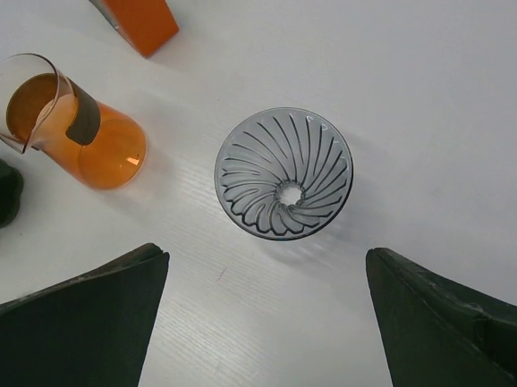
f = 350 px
(1) What is the forward (approach-axis) distance from the jaw tips to the orange coffee filter box near <143, 20>? A rough figure will do.
Solution: approx. 12 inches
(2) Should the TCP slide left or right to align with the orange coffee filter box near <143, 20>?
Solution: left
